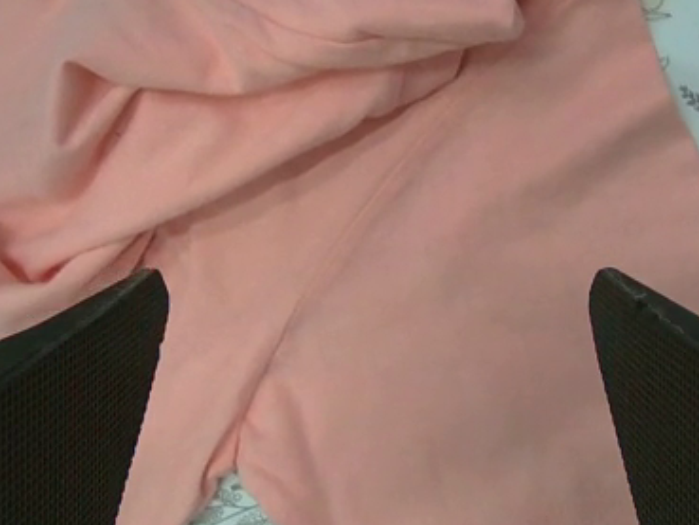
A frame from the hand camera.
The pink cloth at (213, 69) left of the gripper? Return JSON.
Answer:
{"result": true}
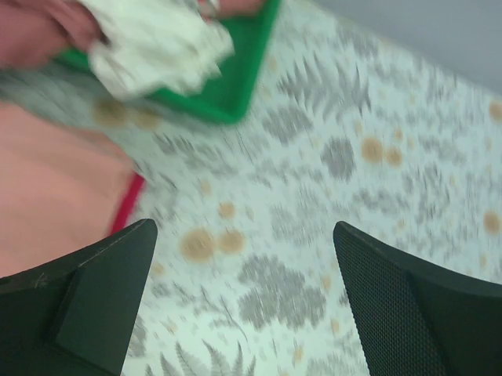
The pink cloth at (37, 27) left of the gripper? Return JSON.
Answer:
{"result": true}
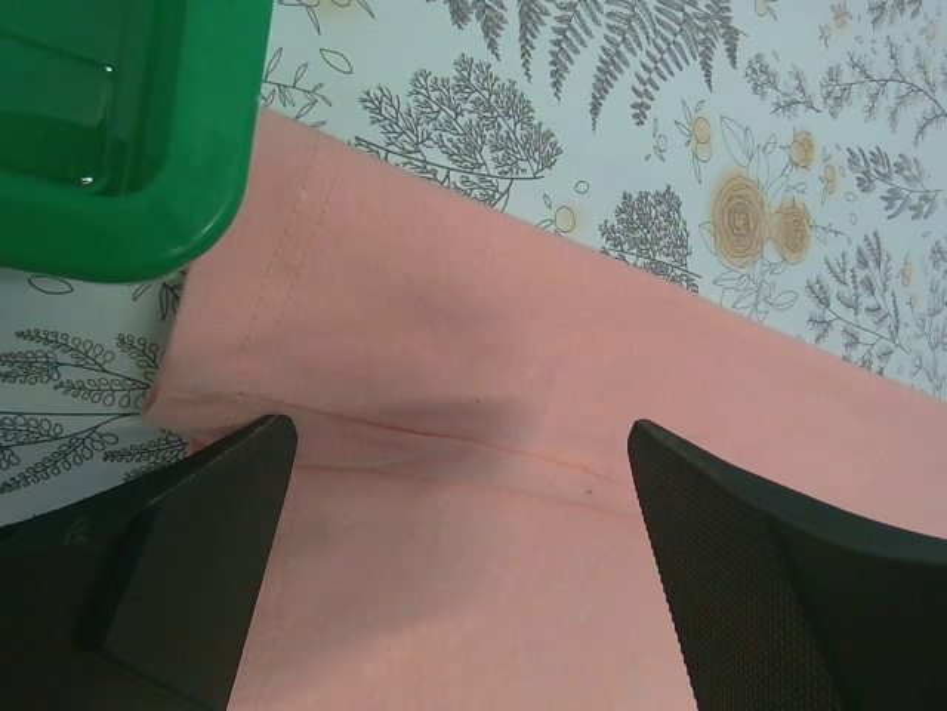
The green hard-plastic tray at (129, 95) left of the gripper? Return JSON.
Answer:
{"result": true}
